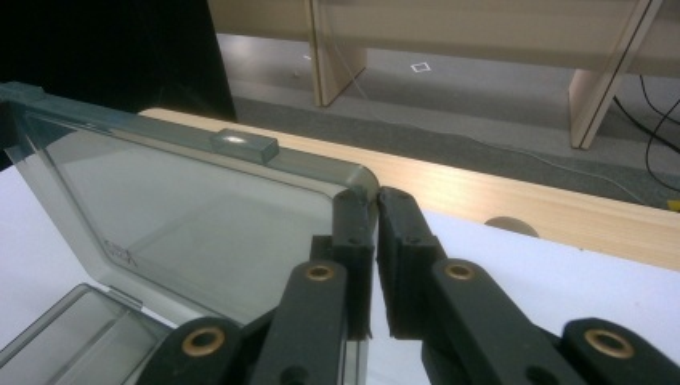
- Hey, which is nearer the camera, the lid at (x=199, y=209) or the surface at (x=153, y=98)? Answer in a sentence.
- Of the lid at (x=199, y=209) and the surface at (x=153, y=98), the camera is closer to the lid at (x=199, y=209).
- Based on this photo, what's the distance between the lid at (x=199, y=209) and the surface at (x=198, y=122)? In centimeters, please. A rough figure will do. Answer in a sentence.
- The vector from the lid at (x=199, y=209) to the surface at (x=198, y=122) has a length of 38 centimeters.
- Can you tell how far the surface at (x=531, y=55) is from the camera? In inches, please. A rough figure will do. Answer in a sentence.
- The surface at (x=531, y=55) sits 50 inches from the camera.
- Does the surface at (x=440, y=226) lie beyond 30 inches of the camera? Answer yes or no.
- No.
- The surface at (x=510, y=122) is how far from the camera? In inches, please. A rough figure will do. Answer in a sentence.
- The surface at (x=510, y=122) has a depth from the camera of 62 inches.
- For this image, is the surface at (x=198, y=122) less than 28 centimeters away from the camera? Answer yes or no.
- No.
